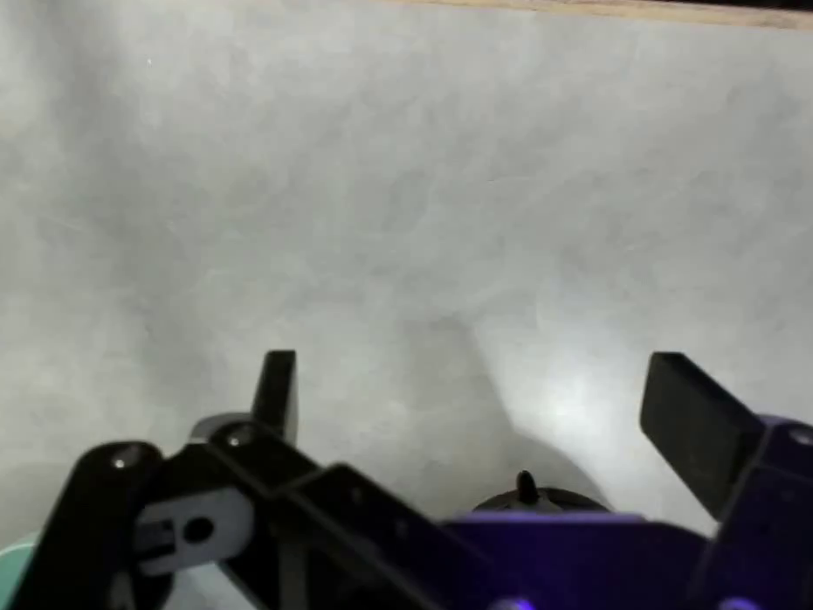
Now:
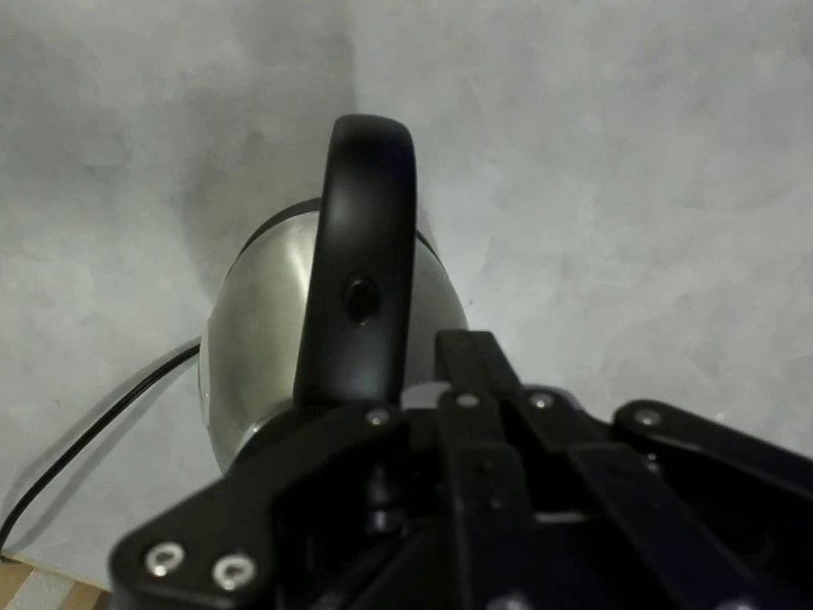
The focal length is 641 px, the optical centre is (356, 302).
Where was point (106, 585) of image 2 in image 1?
on the gripper
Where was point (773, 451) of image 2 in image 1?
on the gripper
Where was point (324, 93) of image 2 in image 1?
[479, 417]
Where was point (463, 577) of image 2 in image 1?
on the gripper
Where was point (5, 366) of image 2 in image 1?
out of view
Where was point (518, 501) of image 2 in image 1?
on the gripper
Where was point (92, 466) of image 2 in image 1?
out of view
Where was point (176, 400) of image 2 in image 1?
out of view
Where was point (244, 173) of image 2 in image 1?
[430, 492]
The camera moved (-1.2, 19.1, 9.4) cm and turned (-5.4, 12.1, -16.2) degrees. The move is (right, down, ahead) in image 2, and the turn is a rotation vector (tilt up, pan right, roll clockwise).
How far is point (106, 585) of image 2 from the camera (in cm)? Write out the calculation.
In image 1: it moves with the camera, so can't triangulate
Estimated depth: about 7.8 cm
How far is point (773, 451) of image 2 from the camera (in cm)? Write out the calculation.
In image 1: it moves with the camera, so can't triangulate
Estimated depth: about 11.0 cm
